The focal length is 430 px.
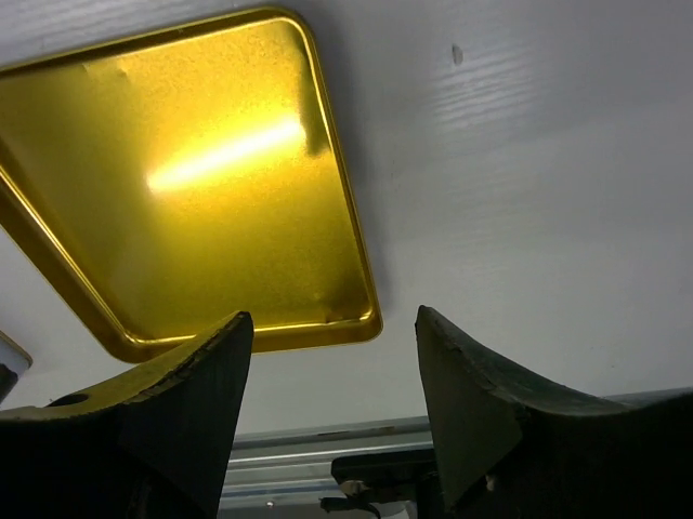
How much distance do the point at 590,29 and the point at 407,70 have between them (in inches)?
2.75

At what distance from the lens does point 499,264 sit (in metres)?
0.232

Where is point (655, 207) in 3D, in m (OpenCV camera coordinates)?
(0.150, -0.027, 0.206)

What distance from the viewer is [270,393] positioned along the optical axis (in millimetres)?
311

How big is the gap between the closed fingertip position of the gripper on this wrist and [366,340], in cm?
11.1

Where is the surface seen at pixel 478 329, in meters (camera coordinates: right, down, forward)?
(0.080, 0.041, 0.263)

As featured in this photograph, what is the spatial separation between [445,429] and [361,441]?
0.868ft

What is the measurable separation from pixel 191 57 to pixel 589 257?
21.5 centimetres

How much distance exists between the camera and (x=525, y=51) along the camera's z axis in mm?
166

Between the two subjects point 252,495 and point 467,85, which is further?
point 252,495

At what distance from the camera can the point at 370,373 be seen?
294 mm

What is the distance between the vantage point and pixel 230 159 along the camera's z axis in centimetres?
19.9

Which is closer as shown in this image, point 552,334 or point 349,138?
point 349,138

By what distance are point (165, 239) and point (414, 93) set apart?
14.8 centimetres

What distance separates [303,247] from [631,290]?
0.609 ft

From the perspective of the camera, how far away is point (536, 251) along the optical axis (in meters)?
0.225

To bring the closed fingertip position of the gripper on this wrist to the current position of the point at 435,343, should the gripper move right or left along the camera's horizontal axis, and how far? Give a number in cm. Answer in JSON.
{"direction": "right", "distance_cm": 2.9}

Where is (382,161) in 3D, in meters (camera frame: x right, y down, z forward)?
(0.016, -0.047, 0.197)

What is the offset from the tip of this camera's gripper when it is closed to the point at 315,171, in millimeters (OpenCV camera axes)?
(-10, -62, 53)

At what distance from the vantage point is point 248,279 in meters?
0.245

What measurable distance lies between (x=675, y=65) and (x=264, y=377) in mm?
280

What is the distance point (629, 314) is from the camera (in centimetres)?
25.0

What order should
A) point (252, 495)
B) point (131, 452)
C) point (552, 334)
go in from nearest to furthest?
point (131, 452) < point (552, 334) < point (252, 495)

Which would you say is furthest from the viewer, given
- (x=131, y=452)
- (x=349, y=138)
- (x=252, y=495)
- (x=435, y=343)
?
(x=252, y=495)

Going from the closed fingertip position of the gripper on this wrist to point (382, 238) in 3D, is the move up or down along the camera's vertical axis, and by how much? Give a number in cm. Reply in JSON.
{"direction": "up", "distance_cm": 3.2}

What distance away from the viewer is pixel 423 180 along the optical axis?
0.663 feet

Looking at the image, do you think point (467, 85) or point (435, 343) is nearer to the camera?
point (435, 343)
